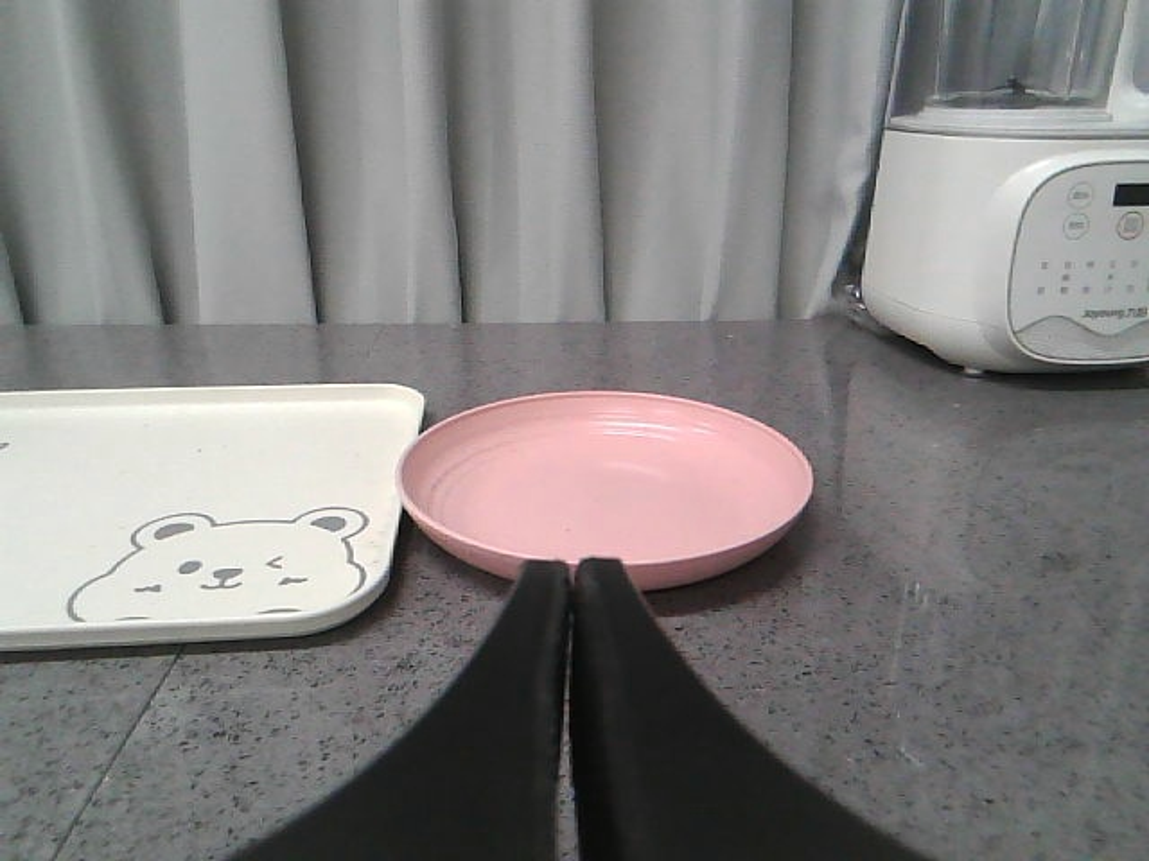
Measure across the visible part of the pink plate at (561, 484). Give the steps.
Physical span ~ 19.0 cm
Edge pixels: (399, 470), (807, 506)
Apparent span = sqrt((807 - 399)**2 + (506 - 470)**2) = 410 px
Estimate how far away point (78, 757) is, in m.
0.283
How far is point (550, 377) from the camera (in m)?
0.651
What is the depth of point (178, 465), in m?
0.485
